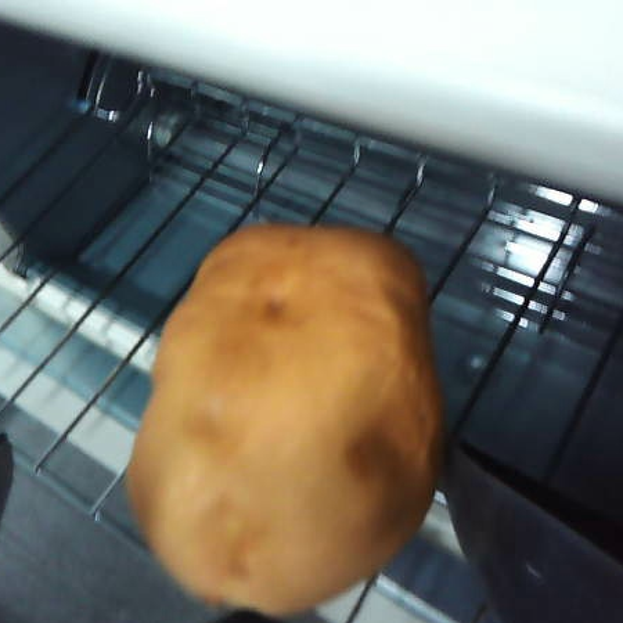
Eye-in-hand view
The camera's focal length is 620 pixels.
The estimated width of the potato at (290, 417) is 59 millimeters.
